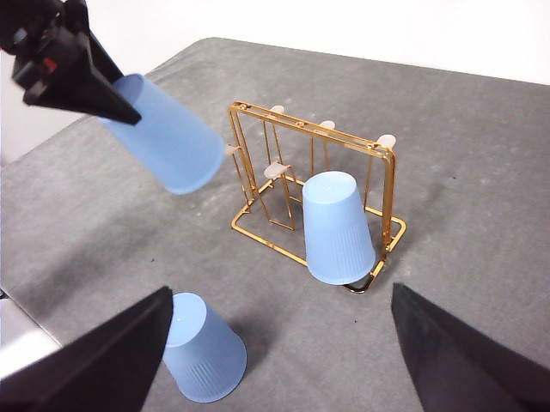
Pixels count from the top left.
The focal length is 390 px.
Q: Tell me the gap between the fingertips and the standing cup. Tell me briefly.
A: Close to 273 mm.
